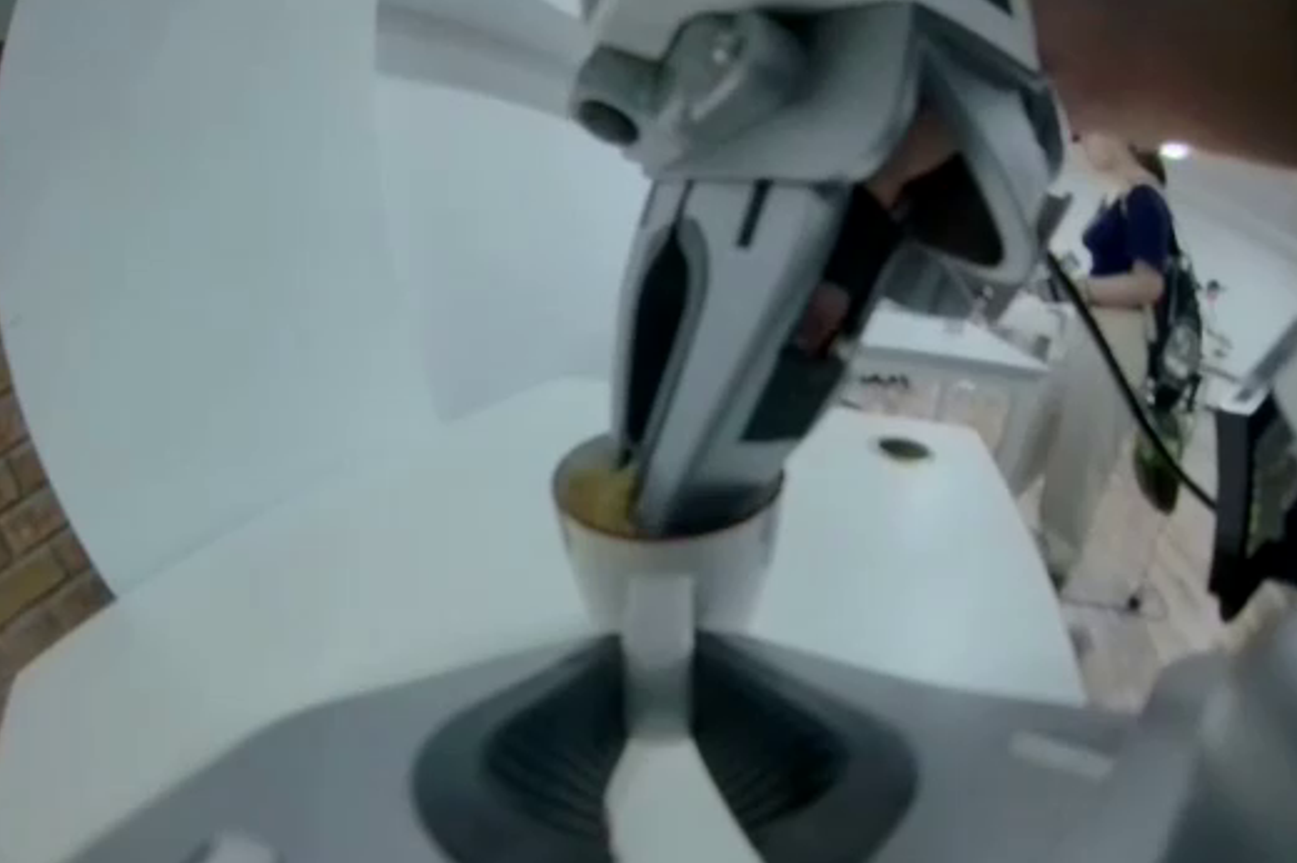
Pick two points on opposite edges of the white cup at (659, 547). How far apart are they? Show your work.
Physical span ≈ 5.9 cm
Opposite edges: (562, 522), (765, 575)
Apparent span = √((765 - 562)² + (575 - 522)²) = 210 px
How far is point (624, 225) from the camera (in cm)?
93.3
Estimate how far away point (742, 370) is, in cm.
8.3
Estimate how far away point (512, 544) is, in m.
0.237
